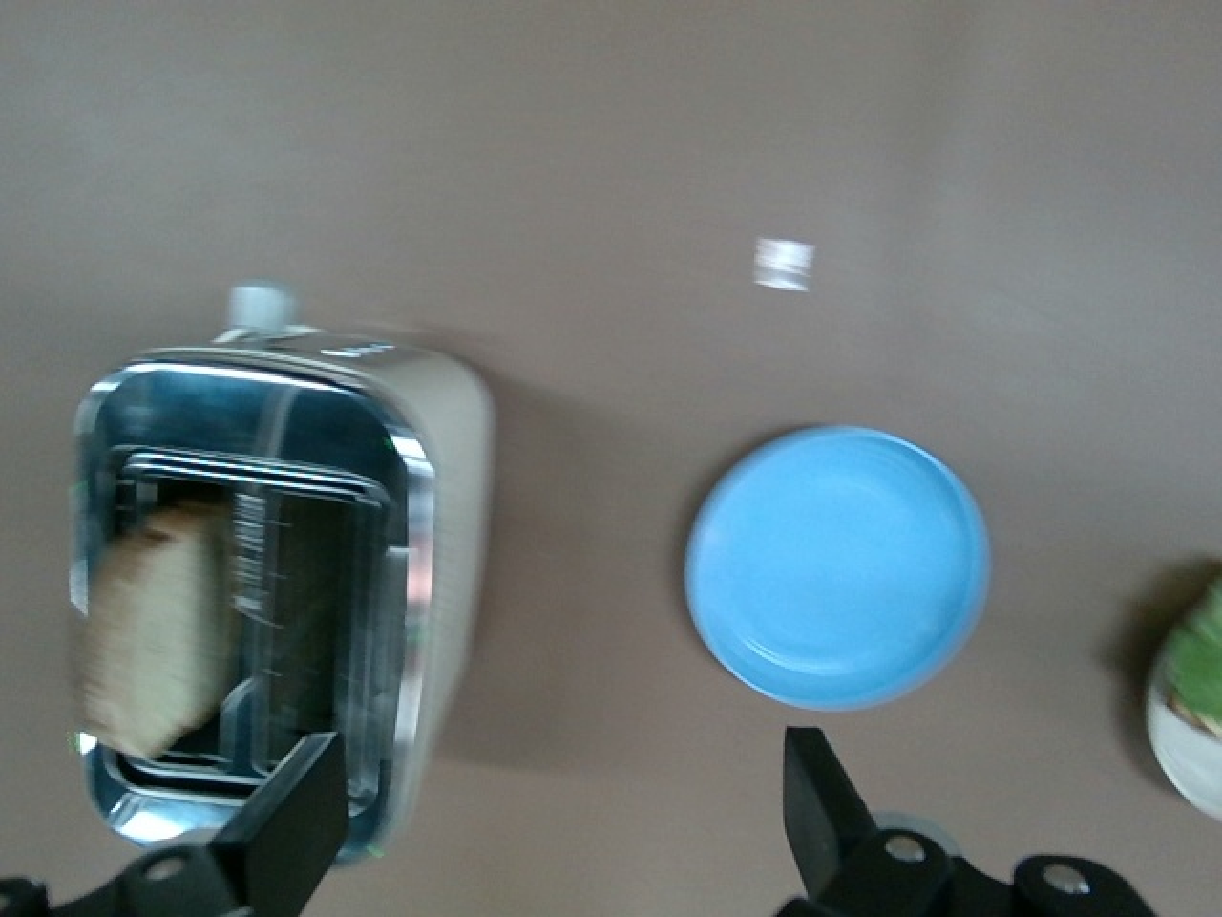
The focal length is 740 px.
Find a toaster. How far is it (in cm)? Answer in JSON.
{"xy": [340, 447], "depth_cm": 31.0}
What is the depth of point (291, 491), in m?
0.314
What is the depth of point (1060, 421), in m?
0.501
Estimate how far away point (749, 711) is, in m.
0.543
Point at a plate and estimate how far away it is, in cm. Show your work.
Location: (837, 574)
Opposite edges: (686, 567), (988, 567)
Span in the image = 988 - 686 = 302 px
Actual span: about 20.6 cm
Distance = focal length * actual span / span in the image = 740 * 20.6 / 302 = 50.5 cm
